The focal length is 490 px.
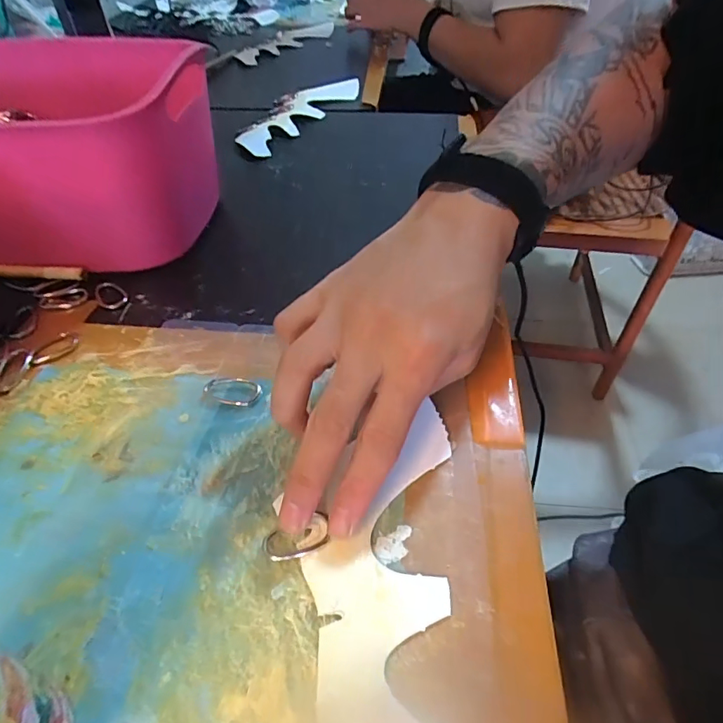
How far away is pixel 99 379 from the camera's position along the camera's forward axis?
1.003ft

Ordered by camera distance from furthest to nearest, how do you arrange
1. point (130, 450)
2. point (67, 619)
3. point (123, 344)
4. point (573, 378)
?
point (573, 378)
point (123, 344)
point (130, 450)
point (67, 619)

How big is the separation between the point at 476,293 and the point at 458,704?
172 mm

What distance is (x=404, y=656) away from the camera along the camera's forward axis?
0.197 metres

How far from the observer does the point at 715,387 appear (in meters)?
1.232

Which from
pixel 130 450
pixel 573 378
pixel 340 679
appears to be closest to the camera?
pixel 340 679

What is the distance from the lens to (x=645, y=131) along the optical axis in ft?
0.974

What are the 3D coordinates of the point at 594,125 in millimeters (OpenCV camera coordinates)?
(133, -134, 278)

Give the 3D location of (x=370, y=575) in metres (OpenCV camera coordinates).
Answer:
(0.004, 0.095, 0.217)

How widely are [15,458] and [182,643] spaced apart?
5.79 inches

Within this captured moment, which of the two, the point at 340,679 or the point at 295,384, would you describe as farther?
the point at 295,384

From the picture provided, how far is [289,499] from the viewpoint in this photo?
0.720 feet

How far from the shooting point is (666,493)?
0.403m

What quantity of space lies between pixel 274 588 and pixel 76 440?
147 mm

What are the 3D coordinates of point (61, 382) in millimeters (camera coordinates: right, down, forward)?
(-189, 13, 307)

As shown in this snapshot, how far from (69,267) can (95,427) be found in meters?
0.163

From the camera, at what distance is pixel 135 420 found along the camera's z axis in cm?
28.1

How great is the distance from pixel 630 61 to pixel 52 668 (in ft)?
1.363

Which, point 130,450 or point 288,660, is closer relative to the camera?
point 288,660

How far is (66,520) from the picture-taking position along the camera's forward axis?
24.3cm

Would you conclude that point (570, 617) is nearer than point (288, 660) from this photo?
No

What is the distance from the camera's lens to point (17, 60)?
0.444 metres

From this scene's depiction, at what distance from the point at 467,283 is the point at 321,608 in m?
0.161
